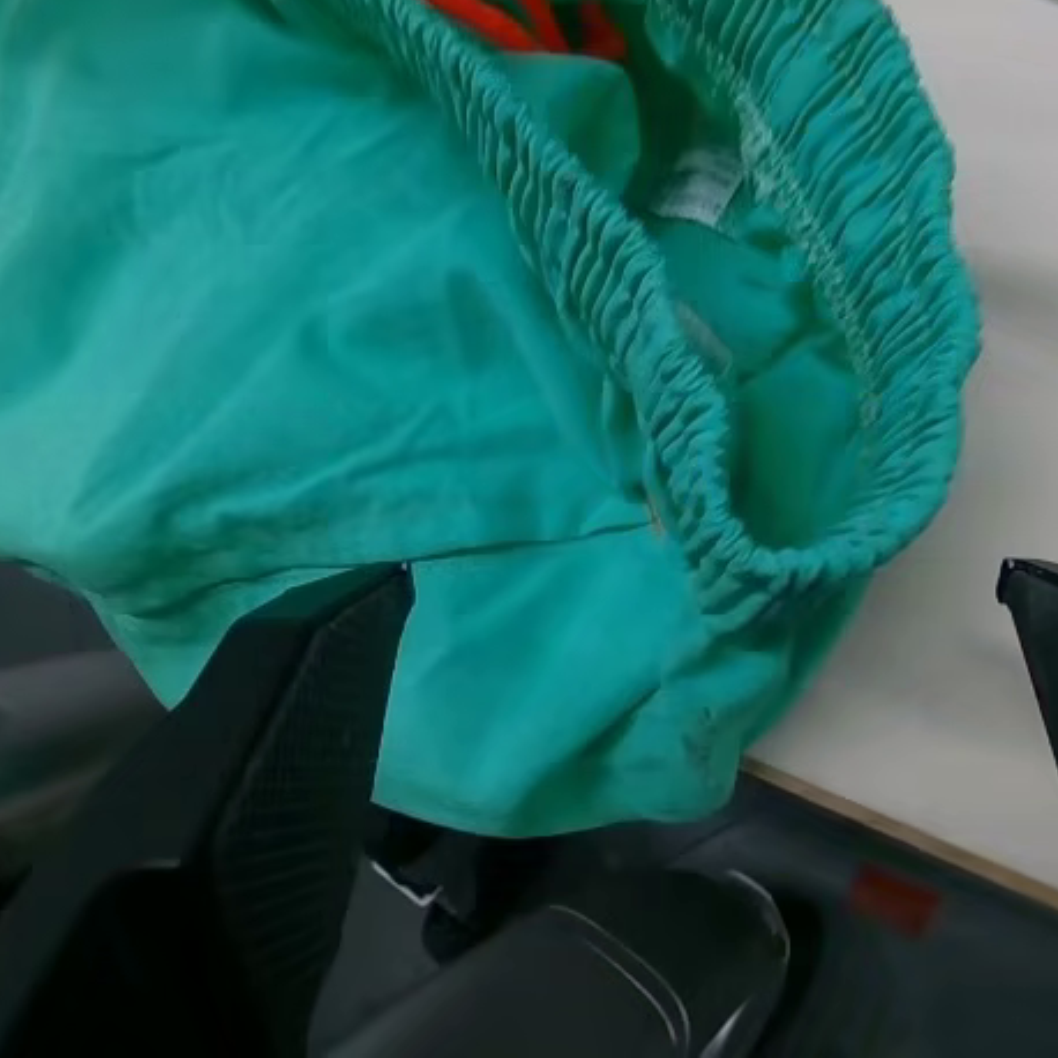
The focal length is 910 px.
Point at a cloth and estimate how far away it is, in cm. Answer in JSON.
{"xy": [287, 285], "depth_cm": 18.0}
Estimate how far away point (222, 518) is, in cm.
16.5
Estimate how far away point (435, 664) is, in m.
0.15
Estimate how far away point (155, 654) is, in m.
0.17
